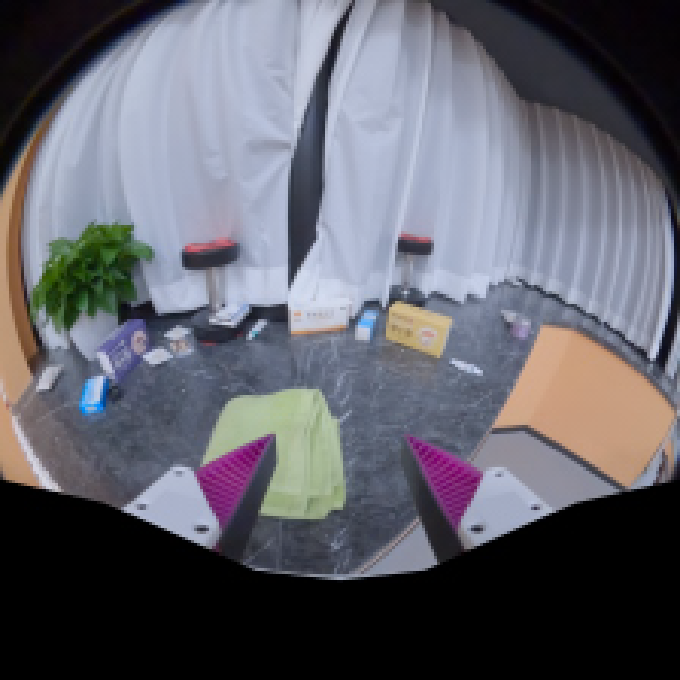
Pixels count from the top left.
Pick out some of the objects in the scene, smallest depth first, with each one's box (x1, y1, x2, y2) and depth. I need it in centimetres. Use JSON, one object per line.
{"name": "green towel", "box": [203, 389, 346, 519], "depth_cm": 32.1}
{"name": "purple box", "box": [97, 319, 149, 382], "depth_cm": 52.6}
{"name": "black red stool", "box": [182, 240, 243, 343], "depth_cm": 55.6}
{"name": "white card", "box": [143, 349, 173, 367], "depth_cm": 59.5}
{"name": "yellow cardboard box", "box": [386, 301, 452, 358], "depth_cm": 69.5}
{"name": "white card", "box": [164, 325, 191, 340], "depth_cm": 71.0}
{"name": "blue white small box", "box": [355, 310, 379, 340], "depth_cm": 73.7}
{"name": "white orange box", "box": [288, 298, 352, 334], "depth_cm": 76.1}
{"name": "black red stool", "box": [389, 234, 434, 307], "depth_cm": 81.8}

